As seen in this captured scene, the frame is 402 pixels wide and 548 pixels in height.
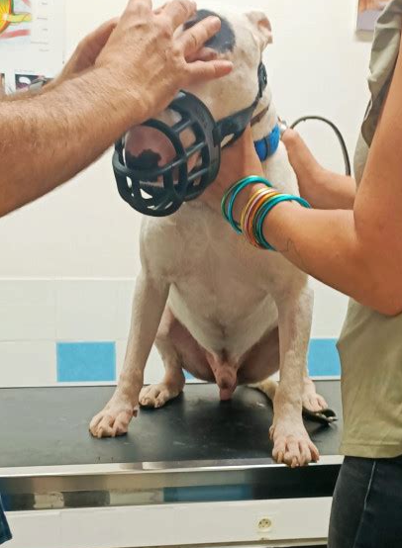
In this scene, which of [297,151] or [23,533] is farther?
[297,151]

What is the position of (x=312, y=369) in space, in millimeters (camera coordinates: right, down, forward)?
(380, 325, 1993)

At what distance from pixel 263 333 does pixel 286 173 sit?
0.41 metres

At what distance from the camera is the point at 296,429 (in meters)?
1.10

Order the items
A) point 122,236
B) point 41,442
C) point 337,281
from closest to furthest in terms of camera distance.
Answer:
point 337,281, point 41,442, point 122,236

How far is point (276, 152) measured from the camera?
1.15 meters

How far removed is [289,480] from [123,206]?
1080 millimetres

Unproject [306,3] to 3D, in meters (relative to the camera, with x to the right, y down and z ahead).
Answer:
(0.34, -0.86, 1.85)

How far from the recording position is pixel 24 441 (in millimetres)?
1118

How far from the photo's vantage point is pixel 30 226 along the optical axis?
1.81 m

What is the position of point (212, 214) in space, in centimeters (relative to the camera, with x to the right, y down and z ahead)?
(2, -12, 113)

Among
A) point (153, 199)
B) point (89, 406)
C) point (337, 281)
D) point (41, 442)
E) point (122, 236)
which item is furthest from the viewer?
point (122, 236)

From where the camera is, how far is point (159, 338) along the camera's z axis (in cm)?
146

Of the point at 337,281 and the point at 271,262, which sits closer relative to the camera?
the point at 337,281

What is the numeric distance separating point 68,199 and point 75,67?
0.94 metres

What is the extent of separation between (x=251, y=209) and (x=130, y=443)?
54 cm

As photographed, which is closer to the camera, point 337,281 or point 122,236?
point 337,281

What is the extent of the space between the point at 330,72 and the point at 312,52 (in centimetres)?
9

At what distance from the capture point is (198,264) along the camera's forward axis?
46.4 inches

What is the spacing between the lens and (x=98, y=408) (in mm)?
1343

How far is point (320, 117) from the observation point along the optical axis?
1.85 metres

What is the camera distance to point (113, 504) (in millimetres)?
1012

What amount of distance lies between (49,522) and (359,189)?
760mm
